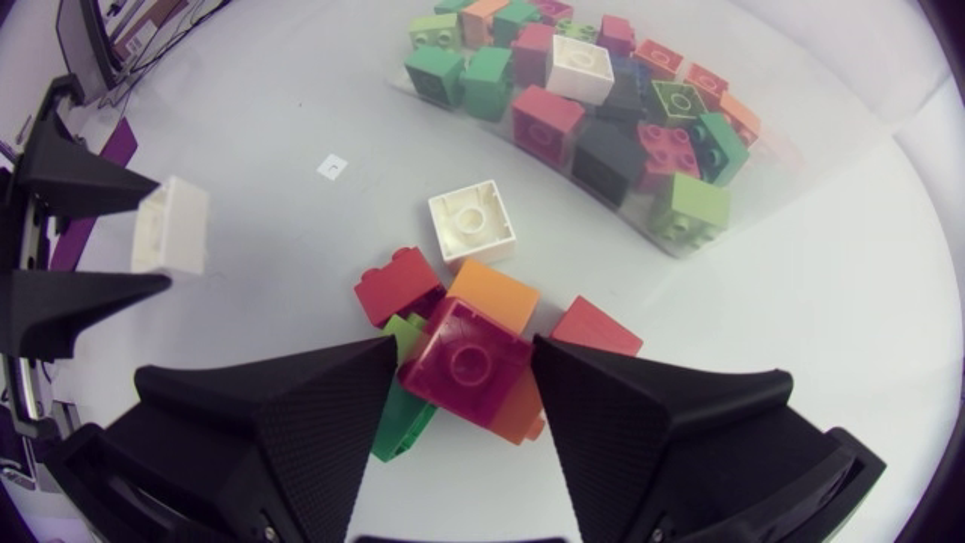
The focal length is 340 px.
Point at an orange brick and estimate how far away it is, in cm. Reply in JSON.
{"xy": [487, 288], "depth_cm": 12.7}
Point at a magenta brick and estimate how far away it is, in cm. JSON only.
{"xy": [468, 364], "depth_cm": 10.3}
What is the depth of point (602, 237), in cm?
16.2
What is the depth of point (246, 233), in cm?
19.1
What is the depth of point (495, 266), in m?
0.163
